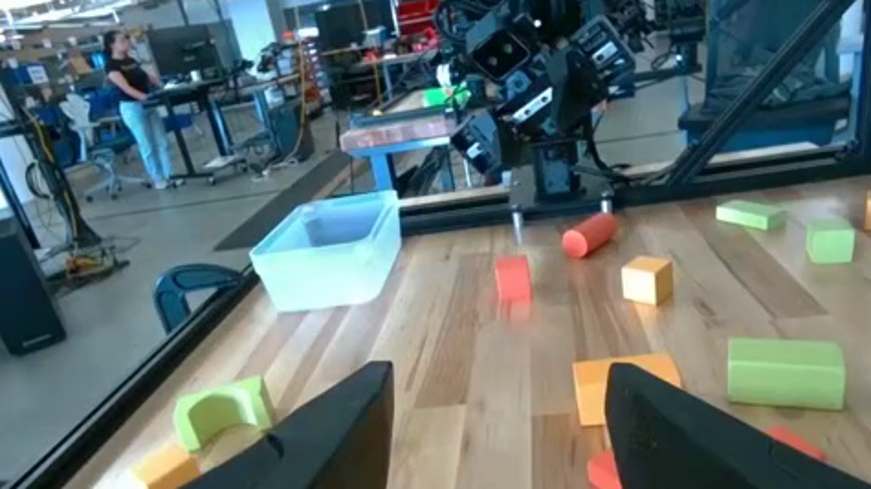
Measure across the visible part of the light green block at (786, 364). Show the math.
True size ≈ 3.8 cm
Opposite edges: (785, 405), (787, 341)
Apparent size = √((787 - 785)² + (405 - 341)²) = 64 px
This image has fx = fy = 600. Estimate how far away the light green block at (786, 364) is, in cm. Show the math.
Distance = focal length · true size / apparent size = 600 · 3.8 / 64 = 35.6 cm
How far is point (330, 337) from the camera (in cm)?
53.7
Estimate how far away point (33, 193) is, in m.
3.755
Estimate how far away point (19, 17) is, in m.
4.166
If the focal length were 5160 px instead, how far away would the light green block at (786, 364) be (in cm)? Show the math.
Distance = focal length · true size / apparent size = 5160 · 3.8 / 64 = 306.4 cm
